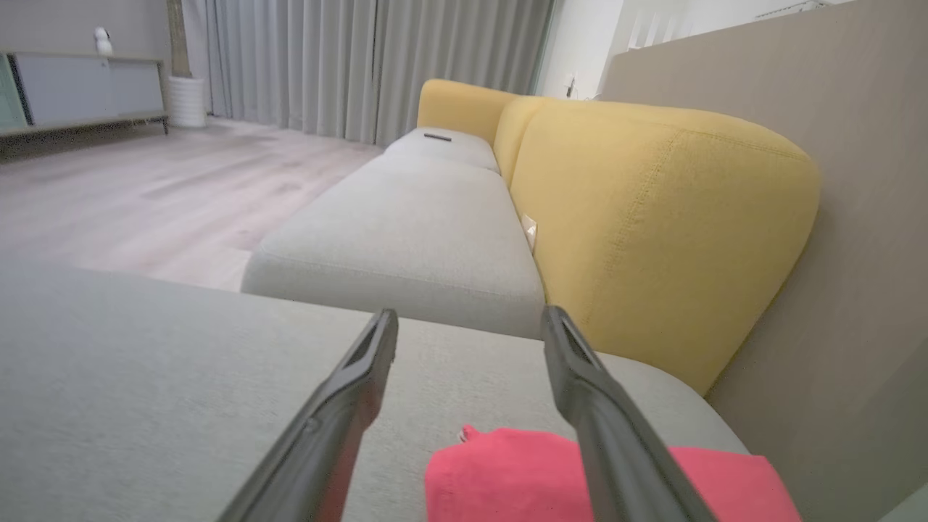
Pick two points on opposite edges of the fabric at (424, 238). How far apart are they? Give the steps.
Physical size ~ 50.0 cm
Opposite edges: (291, 217), (530, 255)
Size in pixels = sqrt((530 - 291)**2 + (255 - 217)**2) = 242 px
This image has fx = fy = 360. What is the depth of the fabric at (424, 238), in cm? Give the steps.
Distance = focal length * physical size / size in pixels = 360 * 50.0 / 242 = 74.4 cm
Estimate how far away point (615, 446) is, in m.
0.07
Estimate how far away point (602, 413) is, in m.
0.07
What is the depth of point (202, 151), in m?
2.30
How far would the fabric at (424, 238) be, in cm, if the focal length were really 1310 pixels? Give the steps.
Distance = focal length * physical size / size in pixels = 1310 * 50.0 / 242 = 270.7 cm
